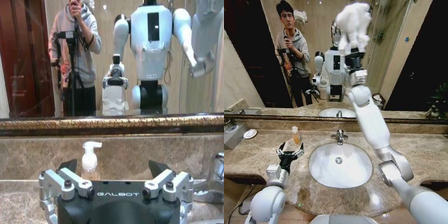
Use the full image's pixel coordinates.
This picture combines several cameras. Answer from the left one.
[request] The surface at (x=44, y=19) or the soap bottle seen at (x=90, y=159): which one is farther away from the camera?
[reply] surface at (x=44, y=19)
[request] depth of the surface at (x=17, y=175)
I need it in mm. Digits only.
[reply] 440
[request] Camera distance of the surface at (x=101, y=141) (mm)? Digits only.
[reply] 419
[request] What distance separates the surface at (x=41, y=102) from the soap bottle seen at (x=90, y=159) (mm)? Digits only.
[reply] 1392
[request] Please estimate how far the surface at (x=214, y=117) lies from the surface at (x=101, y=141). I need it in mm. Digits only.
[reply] 296
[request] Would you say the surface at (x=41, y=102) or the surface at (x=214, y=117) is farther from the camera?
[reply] surface at (x=41, y=102)
